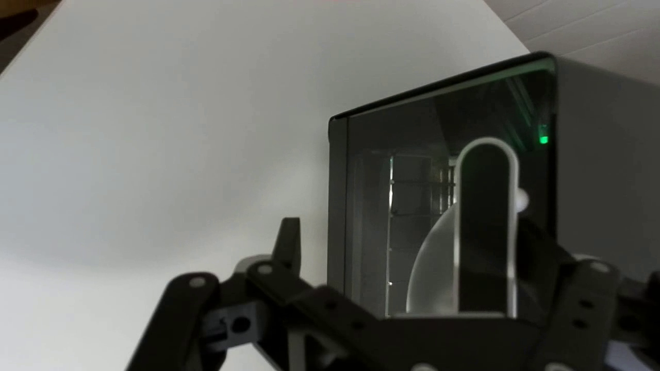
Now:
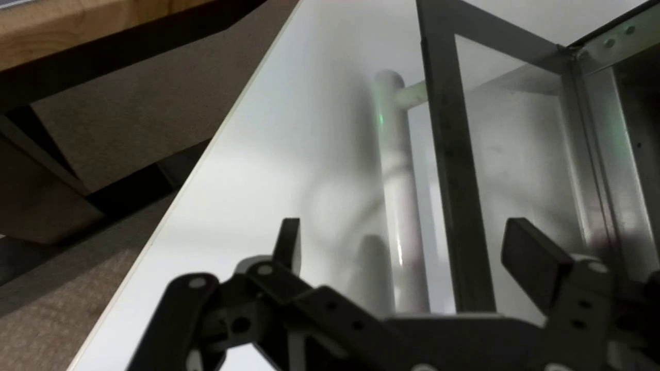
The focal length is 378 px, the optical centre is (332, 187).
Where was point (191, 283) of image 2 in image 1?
on the gripper
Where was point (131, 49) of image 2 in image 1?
out of view
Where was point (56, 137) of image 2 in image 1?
out of view
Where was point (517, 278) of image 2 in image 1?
on the gripper
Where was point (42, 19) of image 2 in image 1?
out of view
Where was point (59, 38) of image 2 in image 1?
out of view
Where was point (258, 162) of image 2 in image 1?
out of view
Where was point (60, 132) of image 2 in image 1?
out of view
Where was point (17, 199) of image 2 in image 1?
out of view
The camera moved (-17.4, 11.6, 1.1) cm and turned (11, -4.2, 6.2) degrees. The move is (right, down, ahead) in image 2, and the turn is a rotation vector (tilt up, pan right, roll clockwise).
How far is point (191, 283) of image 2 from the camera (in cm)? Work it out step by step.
Same point in image 1: it moves with the camera, so can't triangulate
Estimated depth ≈ 10.5 cm
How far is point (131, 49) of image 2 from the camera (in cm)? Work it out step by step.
Same point in image 1: out of view, so can't triangulate
Estimated depth ≈ 27.0 cm
